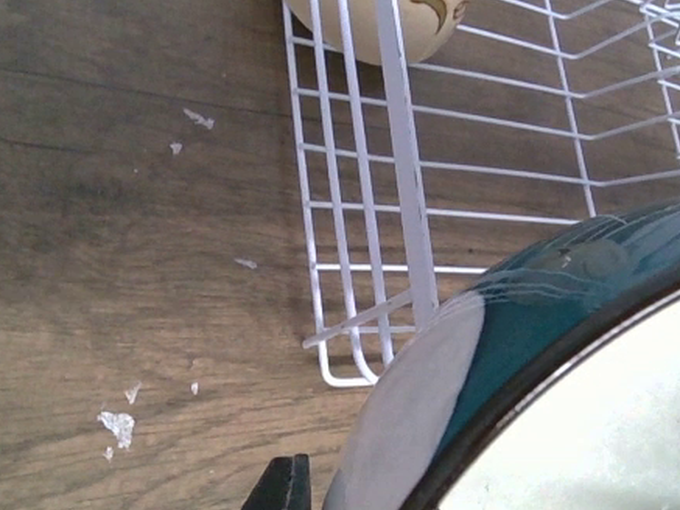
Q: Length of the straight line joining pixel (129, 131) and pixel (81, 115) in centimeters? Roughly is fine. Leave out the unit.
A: 2
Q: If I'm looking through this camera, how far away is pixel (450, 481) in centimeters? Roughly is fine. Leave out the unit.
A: 7
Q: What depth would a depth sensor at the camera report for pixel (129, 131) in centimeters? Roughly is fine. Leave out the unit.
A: 26
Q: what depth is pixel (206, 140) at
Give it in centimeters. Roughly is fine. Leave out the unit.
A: 28
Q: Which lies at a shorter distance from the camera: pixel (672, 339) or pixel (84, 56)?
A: pixel (672, 339)
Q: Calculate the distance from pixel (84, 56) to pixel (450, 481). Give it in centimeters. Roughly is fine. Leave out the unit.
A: 26
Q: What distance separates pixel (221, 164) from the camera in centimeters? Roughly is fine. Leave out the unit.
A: 28
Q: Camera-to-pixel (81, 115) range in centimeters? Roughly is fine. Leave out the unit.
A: 25
